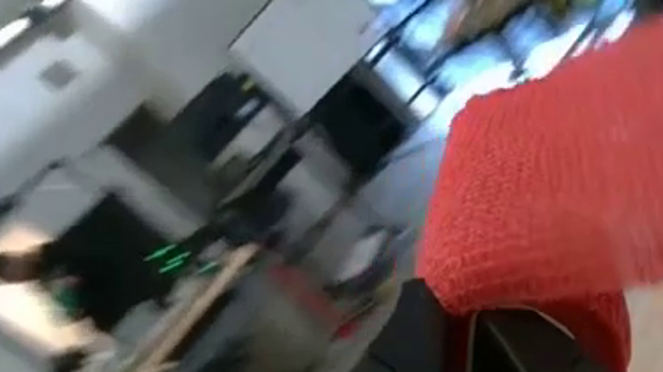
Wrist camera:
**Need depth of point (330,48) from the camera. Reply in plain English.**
Seen from the camera, point (330,48) lies at a depth of 400.4 cm.

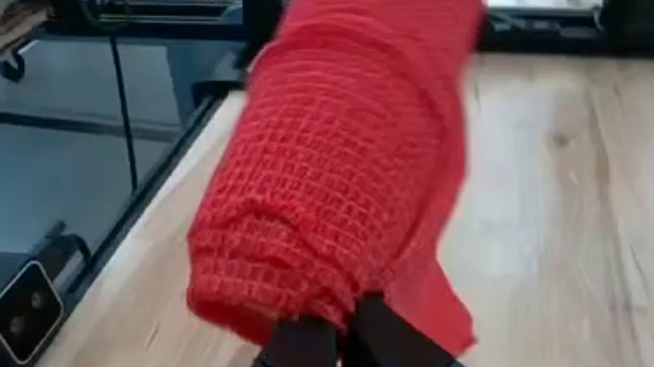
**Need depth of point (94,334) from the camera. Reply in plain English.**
Seen from the camera, point (94,334) lies at a depth of 30.9 cm.

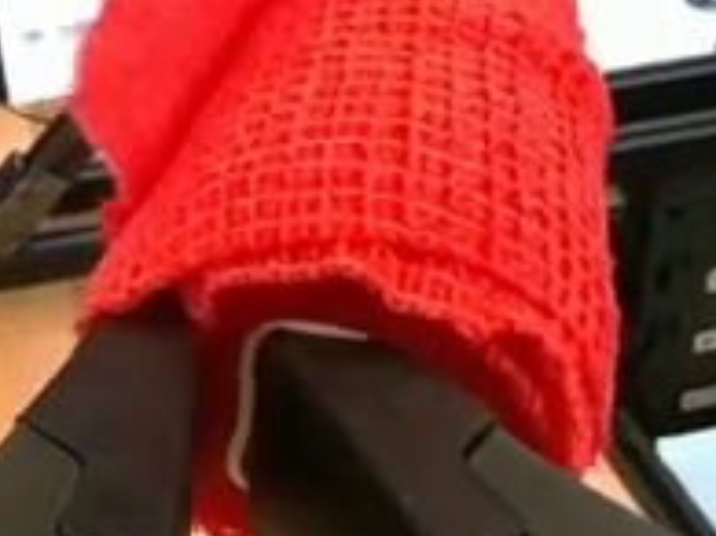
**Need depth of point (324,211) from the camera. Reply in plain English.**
Seen from the camera, point (324,211) lies at a depth of 9.5 cm.

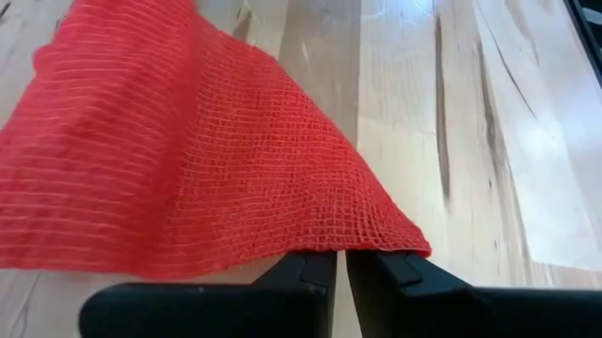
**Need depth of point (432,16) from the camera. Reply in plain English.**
Seen from the camera, point (432,16) lies at a depth of 20.5 cm.

